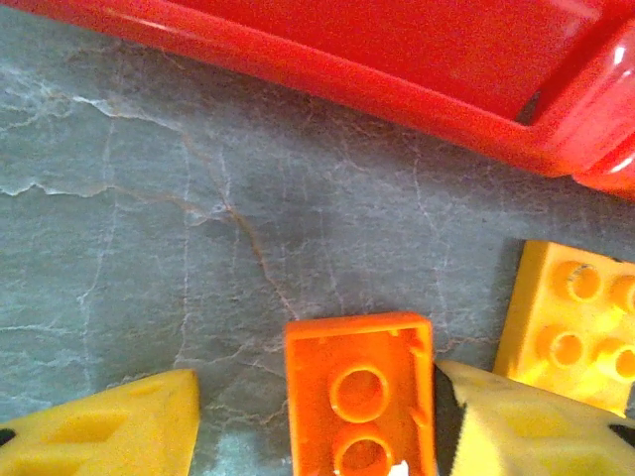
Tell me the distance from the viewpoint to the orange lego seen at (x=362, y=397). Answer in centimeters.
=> The depth is 9 cm.
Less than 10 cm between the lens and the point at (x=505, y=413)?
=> Yes
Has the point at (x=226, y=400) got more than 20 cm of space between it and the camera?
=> No
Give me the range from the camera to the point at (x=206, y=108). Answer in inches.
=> 4 in.
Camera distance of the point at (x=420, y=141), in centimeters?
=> The point at (x=420, y=141) sits about 10 cm away.
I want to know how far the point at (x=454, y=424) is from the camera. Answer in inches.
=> Its depth is about 3 in.
